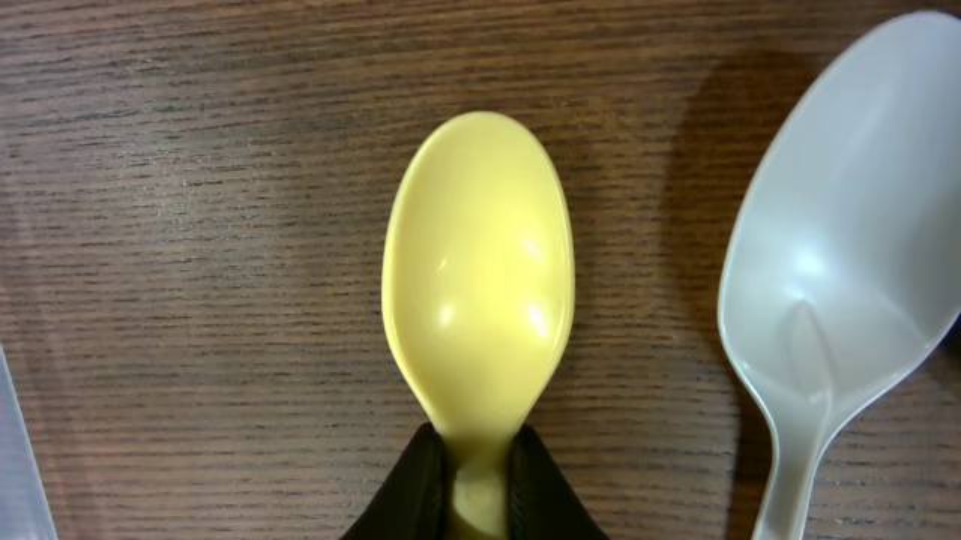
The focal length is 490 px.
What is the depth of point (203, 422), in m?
0.103
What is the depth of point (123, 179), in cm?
9.6
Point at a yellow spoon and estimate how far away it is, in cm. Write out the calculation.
Pixel: (478, 249)
Edges: (385, 326), (569, 326)
Size in pixels = 569 − 385 = 184 px
Physical size ≈ 3.3 cm
Distance = focal length × physical size ÷ size in pixels = 490 × 3.3 ÷ 184 = 8.8 cm
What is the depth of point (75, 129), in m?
0.095
